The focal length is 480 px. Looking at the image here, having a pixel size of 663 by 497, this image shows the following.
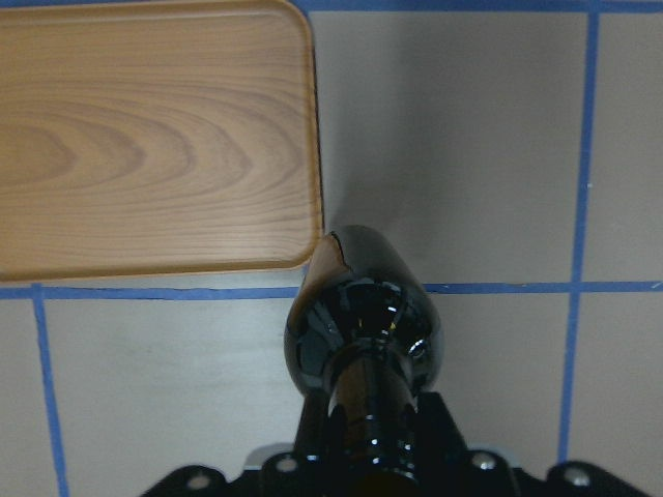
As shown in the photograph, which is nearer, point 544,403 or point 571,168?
point 571,168

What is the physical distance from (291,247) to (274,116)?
11.2cm

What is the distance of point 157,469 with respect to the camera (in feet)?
1.503

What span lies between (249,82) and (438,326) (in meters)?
0.281

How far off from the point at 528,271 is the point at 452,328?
8.6 cm

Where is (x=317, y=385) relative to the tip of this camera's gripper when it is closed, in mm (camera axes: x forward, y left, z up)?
(31, 19, 3)

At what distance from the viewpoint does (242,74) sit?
1.299ft

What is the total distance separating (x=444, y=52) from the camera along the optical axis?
39.9 centimetres

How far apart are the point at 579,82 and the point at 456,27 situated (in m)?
0.115

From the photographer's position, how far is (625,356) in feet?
1.473

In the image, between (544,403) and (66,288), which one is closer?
(66,288)

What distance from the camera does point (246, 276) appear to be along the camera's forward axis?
427 millimetres

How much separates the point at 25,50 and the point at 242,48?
7.00 inches

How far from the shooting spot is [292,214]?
415 millimetres

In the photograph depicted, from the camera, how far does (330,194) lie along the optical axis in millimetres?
416

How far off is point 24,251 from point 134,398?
16.3cm

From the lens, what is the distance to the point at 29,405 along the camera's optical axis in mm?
444

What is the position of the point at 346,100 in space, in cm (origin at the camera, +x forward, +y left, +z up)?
(40.4, -0.9, 12.4)

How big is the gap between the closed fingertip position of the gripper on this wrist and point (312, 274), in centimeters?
9.3

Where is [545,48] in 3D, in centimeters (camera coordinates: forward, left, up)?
(40.0, -17.5, 16.7)

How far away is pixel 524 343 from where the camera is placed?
17.49 inches

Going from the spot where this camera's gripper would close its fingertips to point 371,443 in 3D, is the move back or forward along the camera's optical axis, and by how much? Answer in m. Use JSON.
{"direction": "back", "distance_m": 0.039}

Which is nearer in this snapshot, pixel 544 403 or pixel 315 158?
pixel 315 158

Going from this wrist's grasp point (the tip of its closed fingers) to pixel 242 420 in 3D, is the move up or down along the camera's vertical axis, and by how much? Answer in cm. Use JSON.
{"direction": "down", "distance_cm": 10.5}

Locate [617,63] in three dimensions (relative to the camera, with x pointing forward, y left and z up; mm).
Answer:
(403, -238, 156)
